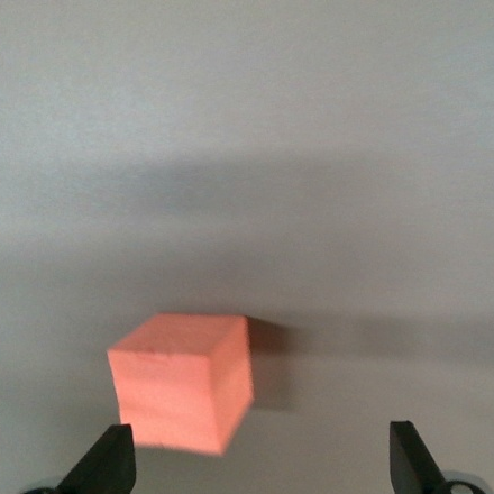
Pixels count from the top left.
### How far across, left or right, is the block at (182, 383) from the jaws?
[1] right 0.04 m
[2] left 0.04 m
2

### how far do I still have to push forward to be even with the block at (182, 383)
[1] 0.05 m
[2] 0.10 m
1

